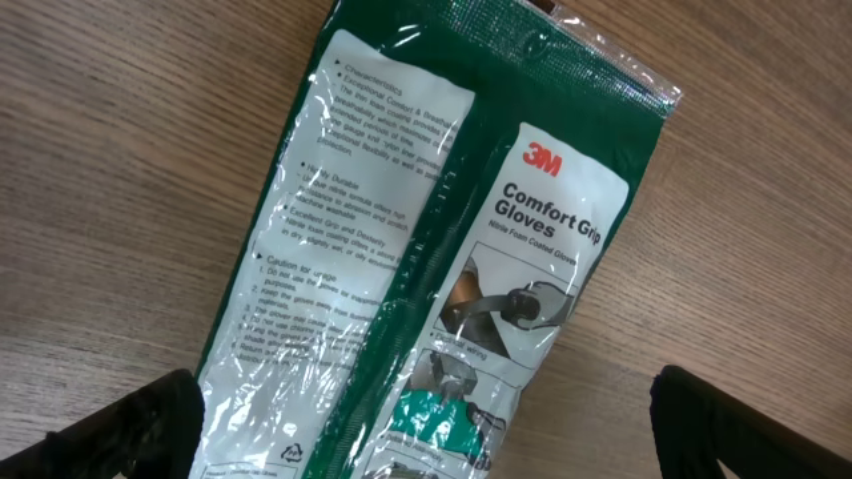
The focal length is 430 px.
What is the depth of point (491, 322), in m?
0.171
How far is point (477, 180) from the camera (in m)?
0.156
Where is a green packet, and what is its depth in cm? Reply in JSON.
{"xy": [477, 119], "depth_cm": 15.2}
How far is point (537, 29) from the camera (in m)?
0.158
